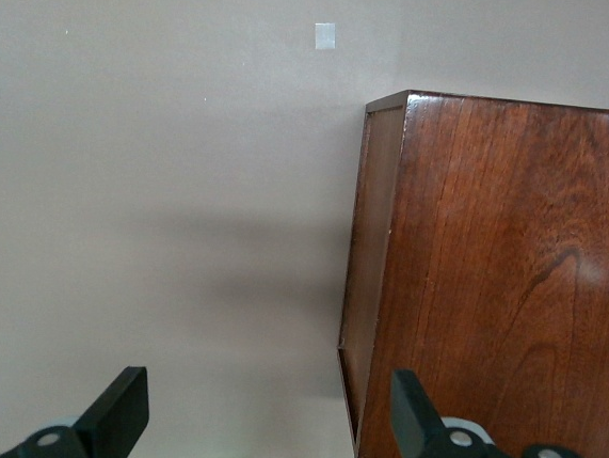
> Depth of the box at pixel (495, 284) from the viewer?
Around 355 millimeters
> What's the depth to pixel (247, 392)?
Around 613 millimeters
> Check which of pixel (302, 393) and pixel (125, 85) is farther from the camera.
Pixel (302, 393)
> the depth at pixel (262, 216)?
Around 551 millimeters
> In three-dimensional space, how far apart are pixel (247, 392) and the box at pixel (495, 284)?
Around 407 millimeters
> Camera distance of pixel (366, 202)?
Around 470 millimeters
